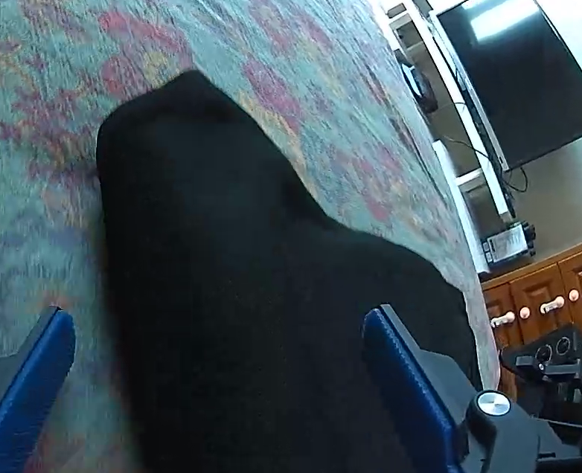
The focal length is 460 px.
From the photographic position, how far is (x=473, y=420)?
8.2cm

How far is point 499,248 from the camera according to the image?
1.682m

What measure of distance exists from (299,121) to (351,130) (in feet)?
0.382

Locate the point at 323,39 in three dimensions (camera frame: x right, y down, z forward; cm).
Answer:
(4.1, -21.7, 46.9)

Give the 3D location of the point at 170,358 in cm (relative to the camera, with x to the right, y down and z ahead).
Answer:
(-3.3, 3.5, 12.2)

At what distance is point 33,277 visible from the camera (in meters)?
0.113

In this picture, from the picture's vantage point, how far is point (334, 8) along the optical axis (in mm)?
598

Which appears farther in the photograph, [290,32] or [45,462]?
[290,32]

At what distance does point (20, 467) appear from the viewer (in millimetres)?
72

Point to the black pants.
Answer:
[254,328]

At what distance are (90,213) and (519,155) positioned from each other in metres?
1.840

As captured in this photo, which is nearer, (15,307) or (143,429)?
(15,307)

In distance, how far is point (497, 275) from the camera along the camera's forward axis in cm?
168.4

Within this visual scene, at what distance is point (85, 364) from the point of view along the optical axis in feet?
0.392

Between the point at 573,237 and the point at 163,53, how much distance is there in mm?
1988

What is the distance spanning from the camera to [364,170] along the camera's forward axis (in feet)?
1.330

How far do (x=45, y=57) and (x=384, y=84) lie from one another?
0.596 meters

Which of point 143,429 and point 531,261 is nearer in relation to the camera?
point 143,429
